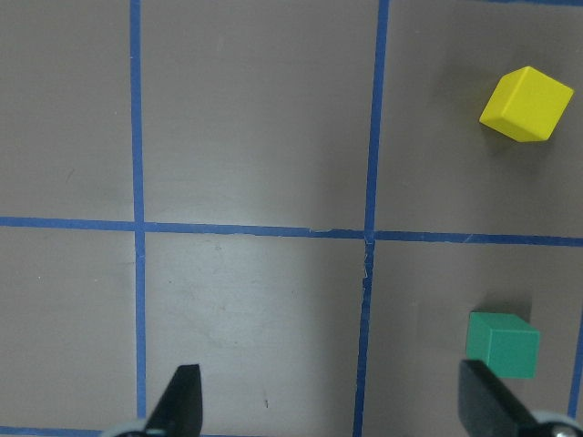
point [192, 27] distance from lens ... 41 cm
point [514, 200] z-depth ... 44 cm
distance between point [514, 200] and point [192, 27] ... 37 cm
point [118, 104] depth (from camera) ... 42 cm
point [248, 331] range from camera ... 46 cm
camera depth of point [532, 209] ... 44 cm
